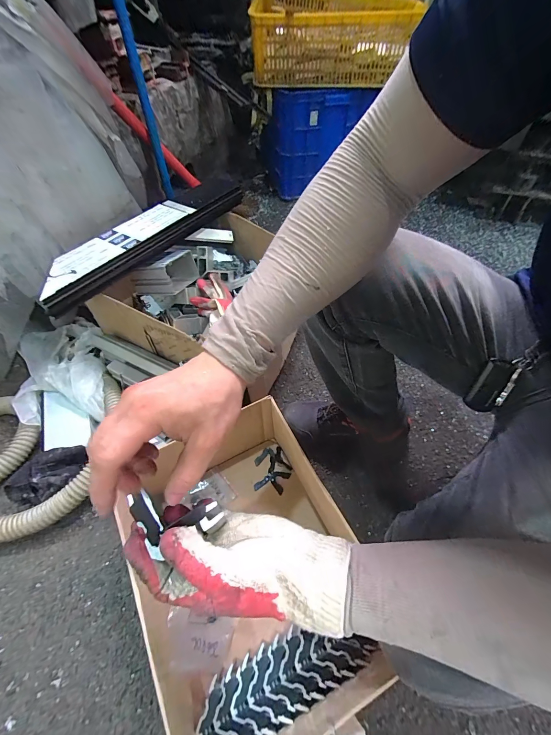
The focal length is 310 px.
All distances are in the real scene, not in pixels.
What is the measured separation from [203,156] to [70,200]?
820mm

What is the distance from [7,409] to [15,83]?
693 millimetres

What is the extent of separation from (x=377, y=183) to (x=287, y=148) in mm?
1294

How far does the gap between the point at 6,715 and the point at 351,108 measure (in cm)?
186.6

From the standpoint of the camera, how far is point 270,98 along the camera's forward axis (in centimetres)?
124.9

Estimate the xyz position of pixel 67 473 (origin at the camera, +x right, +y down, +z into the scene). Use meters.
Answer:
(-0.431, 0.218, 0.640)

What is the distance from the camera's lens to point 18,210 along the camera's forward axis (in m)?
0.60

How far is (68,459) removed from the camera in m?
0.65

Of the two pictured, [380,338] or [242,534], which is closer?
[242,534]

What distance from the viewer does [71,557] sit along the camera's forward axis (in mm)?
593

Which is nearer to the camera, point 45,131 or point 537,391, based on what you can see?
point 537,391

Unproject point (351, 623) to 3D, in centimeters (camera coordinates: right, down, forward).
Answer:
(5.7, 19.3, 23.3)

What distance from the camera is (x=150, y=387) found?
23.8 centimetres

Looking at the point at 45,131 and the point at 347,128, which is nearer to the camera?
the point at 45,131

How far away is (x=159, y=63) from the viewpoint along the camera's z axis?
99.2cm

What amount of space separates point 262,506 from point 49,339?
75.2 centimetres

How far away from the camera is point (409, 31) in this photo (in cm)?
106.8

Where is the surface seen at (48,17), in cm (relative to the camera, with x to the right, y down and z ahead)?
(-42.6, -65.4, 57.9)

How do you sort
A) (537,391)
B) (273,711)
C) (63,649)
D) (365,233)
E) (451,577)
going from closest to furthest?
(451,577) < (365,233) < (537,391) < (273,711) < (63,649)

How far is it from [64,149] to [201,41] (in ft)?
4.67

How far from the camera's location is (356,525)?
617mm

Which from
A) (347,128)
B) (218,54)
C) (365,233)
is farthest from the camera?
(218,54)

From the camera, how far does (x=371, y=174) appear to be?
0.26m
